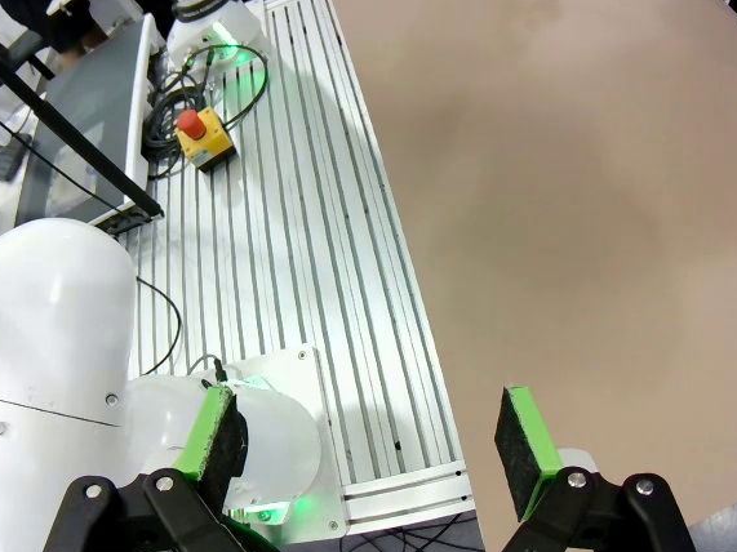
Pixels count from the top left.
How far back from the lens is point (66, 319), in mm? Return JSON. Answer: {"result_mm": 225}
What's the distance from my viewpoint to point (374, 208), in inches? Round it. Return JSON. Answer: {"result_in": 25}
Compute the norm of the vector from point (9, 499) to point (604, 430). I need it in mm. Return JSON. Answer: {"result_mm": 425}
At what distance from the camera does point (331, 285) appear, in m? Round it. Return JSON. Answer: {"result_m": 0.62}
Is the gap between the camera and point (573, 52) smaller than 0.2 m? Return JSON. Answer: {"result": false}
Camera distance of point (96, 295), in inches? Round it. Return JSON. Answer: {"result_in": 9}
